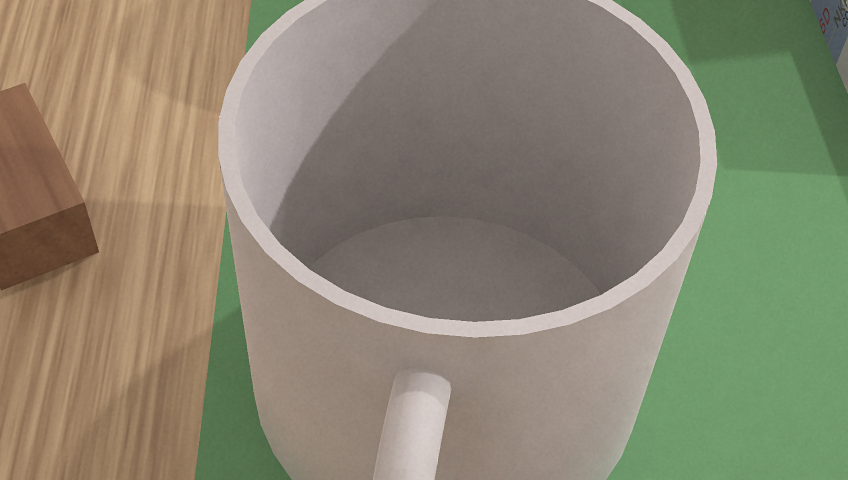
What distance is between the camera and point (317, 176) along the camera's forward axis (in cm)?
29.2

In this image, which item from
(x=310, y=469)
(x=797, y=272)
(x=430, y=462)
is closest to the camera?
(x=430, y=462)

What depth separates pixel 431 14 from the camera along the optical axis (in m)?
0.269

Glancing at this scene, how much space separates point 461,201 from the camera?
320 mm

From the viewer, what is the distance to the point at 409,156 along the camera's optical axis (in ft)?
0.999

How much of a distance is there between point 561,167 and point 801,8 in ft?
0.423

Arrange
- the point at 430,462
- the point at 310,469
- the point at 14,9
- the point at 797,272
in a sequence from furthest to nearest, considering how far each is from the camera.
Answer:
the point at 14,9, the point at 797,272, the point at 310,469, the point at 430,462

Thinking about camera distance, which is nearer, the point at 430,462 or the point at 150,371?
the point at 430,462

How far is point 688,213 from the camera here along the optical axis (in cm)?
22.4

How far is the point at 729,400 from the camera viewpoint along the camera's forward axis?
0.986 ft

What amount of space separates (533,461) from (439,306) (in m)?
0.069

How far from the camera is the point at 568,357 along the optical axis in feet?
0.716

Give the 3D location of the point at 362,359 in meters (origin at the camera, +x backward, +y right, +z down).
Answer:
(-0.220, -0.011, 0.021)

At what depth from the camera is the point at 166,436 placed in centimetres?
29.0

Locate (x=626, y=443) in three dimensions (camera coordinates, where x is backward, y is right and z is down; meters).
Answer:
(-0.290, 0.046, 0.046)

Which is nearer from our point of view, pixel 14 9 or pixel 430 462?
pixel 430 462

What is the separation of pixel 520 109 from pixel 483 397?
0.289ft

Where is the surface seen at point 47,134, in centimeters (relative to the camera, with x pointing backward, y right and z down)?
(-31.6, -9.3, -2.6)

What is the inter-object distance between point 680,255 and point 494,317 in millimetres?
94

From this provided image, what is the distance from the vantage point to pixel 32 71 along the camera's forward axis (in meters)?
0.357

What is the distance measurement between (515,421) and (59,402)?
11.9cm

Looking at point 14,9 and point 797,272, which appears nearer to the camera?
point 797,272

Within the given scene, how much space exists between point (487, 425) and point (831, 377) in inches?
4.45
